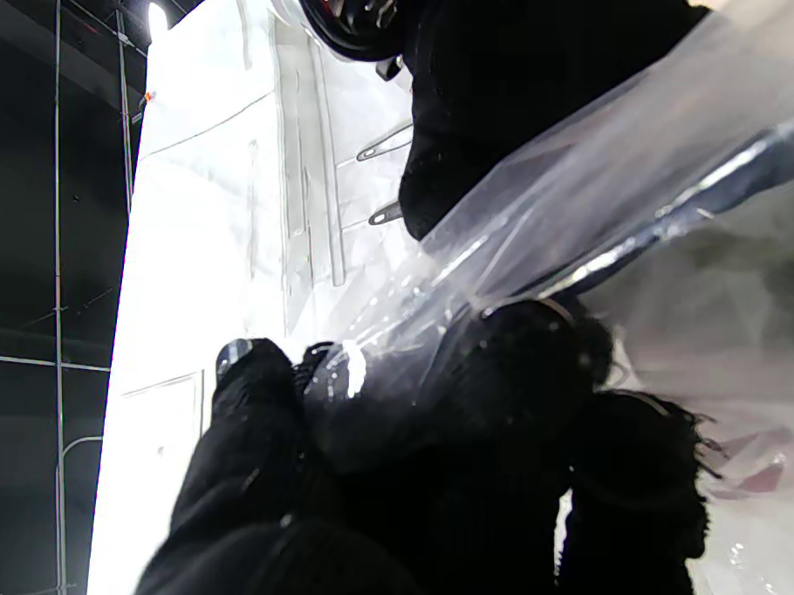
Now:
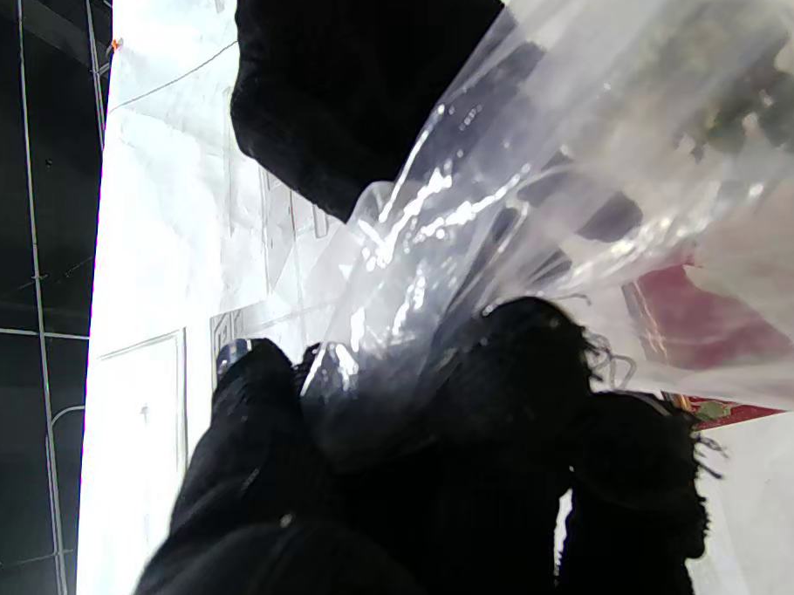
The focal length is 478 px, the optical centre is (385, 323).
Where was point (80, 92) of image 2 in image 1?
[109, 132]
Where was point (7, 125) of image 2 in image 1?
[39, 163]
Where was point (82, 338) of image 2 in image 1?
[102, 369]
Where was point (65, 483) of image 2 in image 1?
[74, 515]
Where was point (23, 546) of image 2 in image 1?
[28, 579]
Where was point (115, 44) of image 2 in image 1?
[148, 97]
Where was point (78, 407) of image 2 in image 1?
[94, 438]
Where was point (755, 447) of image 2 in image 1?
[768, 507]
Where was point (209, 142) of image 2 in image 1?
[234, 192]
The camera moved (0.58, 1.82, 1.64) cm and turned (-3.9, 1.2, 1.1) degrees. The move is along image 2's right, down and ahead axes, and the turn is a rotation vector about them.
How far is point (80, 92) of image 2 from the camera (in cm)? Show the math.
Same point in image 1: (109, 132)
Lens distortion: small
Corrected for the turn = (109, 132) rotated by (3.9, -1.2, -1.1) degrees = (83, 96)
Disparity in y = 96 - 92 = 4 px, too small to triangulate
Depth ≈ 216.9 cm
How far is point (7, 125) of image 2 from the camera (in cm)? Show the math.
Same point in image 1: (39, 163)
Lens distortion: small
Corrected for the turn = (39, 163) rotated by (3.9, -1.2, -1.1) degrees = (11, 130)
Disparity in y = 130 - 125 = 5 px, too small to triangulate
Depth ≈ 189.6 cm
